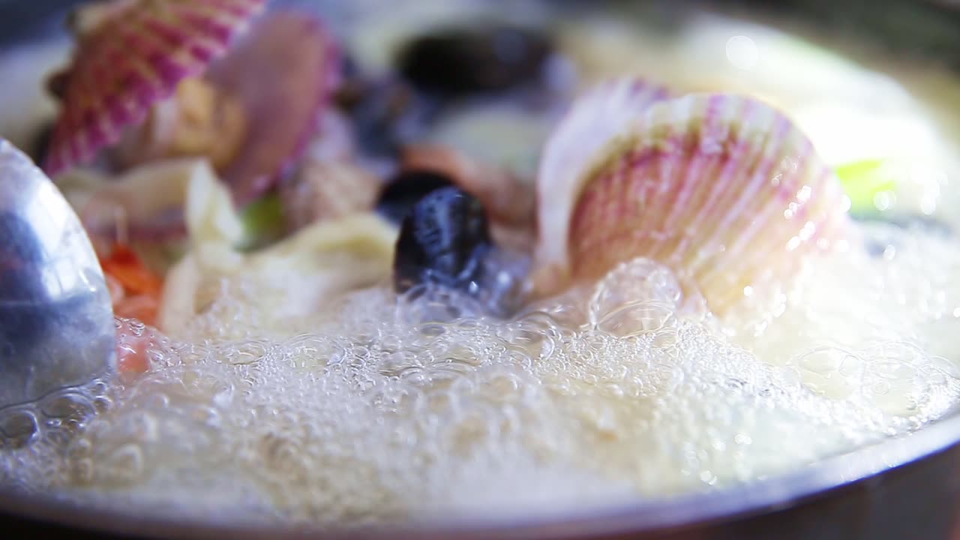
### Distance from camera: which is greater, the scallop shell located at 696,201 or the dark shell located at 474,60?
the dark shell

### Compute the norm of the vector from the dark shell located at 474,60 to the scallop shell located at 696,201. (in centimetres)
14.7 centimetres

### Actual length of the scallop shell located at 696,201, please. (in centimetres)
5.9 centimetres

